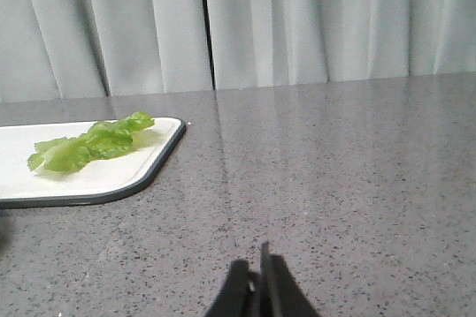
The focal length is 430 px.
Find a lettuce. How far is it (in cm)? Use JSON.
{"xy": [108, 140], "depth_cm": 48.0}
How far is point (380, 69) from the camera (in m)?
0.732
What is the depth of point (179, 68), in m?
0.765
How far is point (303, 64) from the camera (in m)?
0.733
